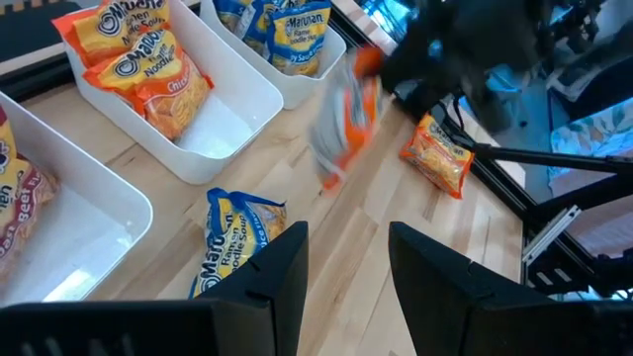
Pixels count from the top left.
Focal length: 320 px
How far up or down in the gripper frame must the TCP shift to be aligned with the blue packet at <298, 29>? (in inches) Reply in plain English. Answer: Go 4.0 inches up.
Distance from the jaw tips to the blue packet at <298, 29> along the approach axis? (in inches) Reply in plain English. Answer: Looks like 15.4 inches.
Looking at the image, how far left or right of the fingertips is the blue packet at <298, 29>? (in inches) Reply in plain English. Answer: From here, 1.6 inches left.
